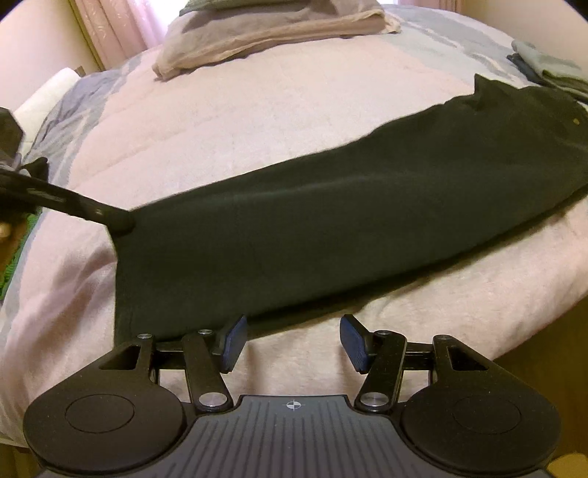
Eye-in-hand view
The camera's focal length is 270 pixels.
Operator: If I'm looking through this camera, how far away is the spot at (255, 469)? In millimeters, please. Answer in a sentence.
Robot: It's 40 mm away.
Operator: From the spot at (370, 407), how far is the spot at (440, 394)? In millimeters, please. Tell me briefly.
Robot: Around 18 mm, point to point.
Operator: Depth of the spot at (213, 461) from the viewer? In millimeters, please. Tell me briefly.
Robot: Approximately 40 mm.
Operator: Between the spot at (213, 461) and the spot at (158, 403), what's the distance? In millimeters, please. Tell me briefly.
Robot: Roughly 21 mm.
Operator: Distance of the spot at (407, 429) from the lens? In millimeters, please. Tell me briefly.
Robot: Maybe 46 mm.
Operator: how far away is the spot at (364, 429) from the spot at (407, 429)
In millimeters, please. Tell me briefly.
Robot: Just about 9 mm.
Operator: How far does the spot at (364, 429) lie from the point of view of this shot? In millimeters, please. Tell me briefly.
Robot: 48 mm, roughly.
